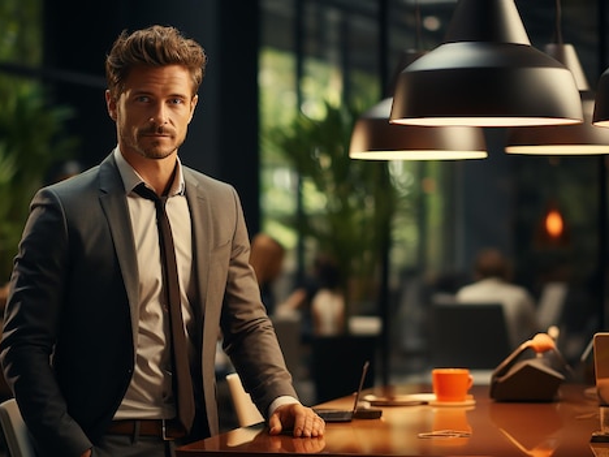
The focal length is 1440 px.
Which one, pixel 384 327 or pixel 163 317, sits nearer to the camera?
pixel 163 317

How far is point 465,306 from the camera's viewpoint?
28.3 feet

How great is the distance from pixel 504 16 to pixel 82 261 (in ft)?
3.89

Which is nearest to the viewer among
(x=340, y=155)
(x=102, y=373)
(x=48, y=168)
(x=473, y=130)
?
(x=102, y=373)

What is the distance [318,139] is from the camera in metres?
9.73

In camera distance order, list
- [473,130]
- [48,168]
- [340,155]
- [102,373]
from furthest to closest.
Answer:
1. [48,168]
2. [340,155]
3. [473,130]
4. [102,373]

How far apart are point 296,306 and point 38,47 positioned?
9.92 feet

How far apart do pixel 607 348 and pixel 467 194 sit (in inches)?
345

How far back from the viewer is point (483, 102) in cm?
333

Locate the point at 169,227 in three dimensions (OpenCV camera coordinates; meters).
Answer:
(-0.32, 0.00, 3.41)

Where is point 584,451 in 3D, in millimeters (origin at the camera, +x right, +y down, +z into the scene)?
(601, 477, 3078)

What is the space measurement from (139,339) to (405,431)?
0.67 m

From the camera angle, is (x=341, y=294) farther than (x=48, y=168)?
No

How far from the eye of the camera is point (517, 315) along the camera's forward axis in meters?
9.57

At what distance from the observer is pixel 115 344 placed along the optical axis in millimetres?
3233

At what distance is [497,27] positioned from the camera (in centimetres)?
350

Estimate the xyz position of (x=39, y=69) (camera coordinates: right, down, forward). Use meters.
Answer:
(-2.12, -1.27, 11.48)

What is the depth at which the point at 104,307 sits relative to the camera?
10.7 ft

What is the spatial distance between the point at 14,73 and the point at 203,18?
190cm

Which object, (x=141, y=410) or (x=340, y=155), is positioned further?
(x=340, y=155)

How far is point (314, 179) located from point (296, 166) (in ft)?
0.57

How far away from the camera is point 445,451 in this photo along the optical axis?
3026 millimetres

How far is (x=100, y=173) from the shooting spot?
134 inches
